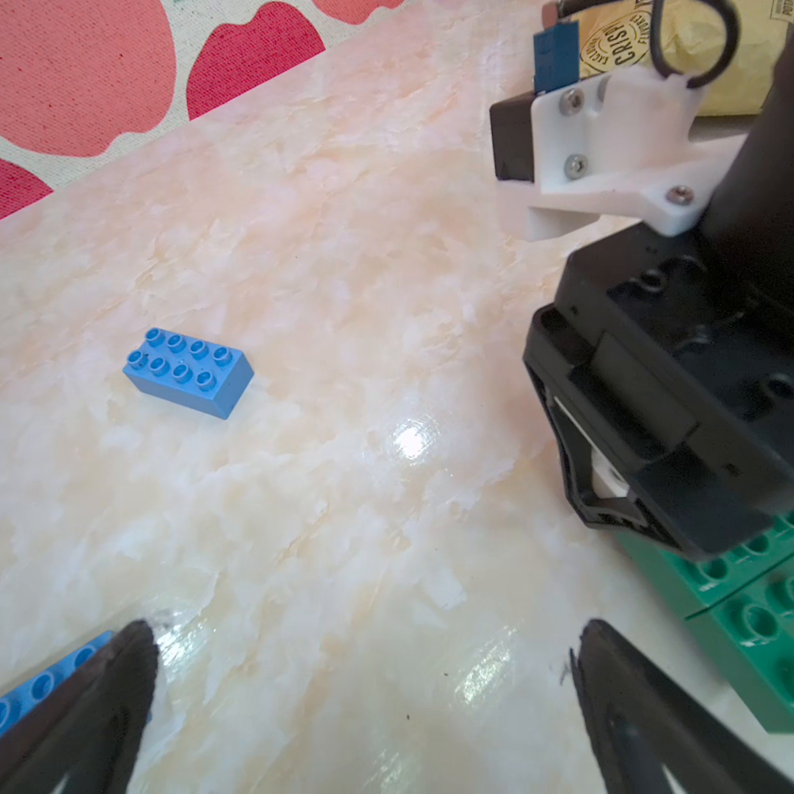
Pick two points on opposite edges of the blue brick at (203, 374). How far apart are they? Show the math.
Real size: about 6.6 cm
Endpoints: (132, 351), (245, 389)
Apparent size = sqrt((245 - 132)^2 + (389 - 351)^2) = 119 px
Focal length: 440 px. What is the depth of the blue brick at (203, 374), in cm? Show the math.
Depth = focal length * real size / apparent size = 440 * 6.6 / 119 = 24.4 cm
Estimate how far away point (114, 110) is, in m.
0.44
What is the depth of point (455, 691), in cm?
16.1
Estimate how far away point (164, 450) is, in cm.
23.8
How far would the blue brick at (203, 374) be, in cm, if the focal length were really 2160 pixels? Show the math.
Depth = focal length * real size / apparent size = 2160 * 6.6 / 119 = 119.8 cm
